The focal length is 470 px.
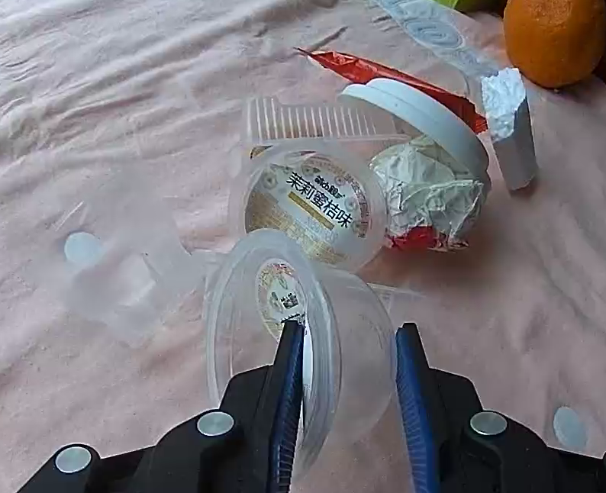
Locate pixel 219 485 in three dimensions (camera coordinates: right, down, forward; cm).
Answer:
(-1.5, 4.1, 7.2)

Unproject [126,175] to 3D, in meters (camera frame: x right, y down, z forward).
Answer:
(-0.097, -0.037, 0.243)

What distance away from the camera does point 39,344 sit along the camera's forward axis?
7.08 inches

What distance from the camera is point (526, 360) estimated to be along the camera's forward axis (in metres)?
0.216

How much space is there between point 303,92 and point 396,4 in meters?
0.221

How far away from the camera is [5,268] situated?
0.197 meters

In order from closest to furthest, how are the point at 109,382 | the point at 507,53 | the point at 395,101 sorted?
the point at 109,382 → the point at 395,101 → the point at 507,53

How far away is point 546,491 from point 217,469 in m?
0.055

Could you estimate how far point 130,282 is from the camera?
207mm

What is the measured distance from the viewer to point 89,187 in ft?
0.769

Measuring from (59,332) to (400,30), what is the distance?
38.2 cm

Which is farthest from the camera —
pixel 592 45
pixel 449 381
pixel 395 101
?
pixel 592 45

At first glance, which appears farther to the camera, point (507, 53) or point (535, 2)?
point (507, 53)

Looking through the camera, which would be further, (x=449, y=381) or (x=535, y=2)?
(x=535, y=2)

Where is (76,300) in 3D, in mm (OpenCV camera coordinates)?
(-104, 25, 196)

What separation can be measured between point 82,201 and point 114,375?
0.098 meters

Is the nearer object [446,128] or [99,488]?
[99,488]

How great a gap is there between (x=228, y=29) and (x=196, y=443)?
13.35 inches

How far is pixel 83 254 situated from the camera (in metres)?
0.211

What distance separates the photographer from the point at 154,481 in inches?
2.63

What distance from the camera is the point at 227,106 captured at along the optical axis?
0.289 meters

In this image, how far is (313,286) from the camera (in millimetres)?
118

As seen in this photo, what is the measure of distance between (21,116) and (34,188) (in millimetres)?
65
